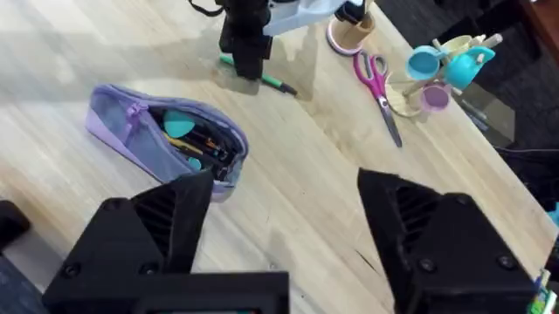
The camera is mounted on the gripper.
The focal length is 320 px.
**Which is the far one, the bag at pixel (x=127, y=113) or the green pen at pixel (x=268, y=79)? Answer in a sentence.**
When the bag at pixel (x=127, y=113) and the green pen at pixel (x=268, y=79) are compared by camera distance, the farther is the green pen.

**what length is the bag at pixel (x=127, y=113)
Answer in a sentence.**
The true length of the bag at pixel (x=127, y=113), not its pixel size, is 210 mm.

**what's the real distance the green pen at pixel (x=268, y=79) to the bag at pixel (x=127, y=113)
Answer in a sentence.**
From the green pen at pixel (x=268, y=79) to the bag at pixel (x=127, y=113) it is 241 mm.

